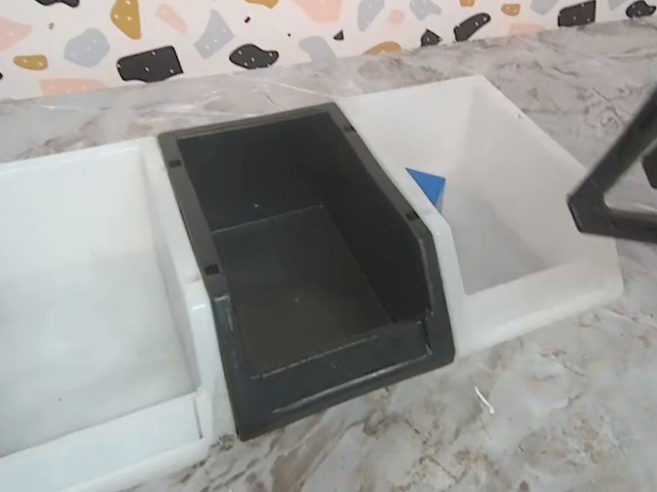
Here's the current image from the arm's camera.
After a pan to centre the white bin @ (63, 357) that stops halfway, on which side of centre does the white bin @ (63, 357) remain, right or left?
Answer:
left
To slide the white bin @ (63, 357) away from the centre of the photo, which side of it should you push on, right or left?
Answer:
right
